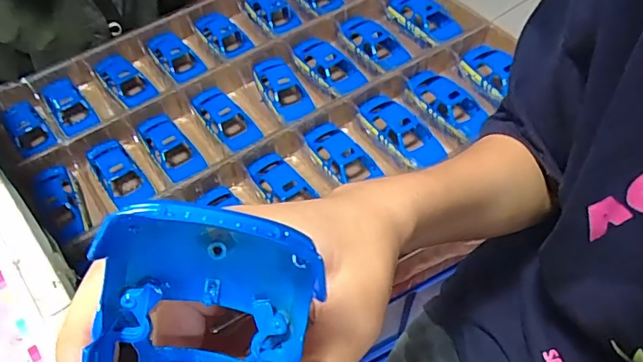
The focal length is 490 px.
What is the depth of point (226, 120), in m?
0.62
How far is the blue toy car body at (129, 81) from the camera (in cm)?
70.1
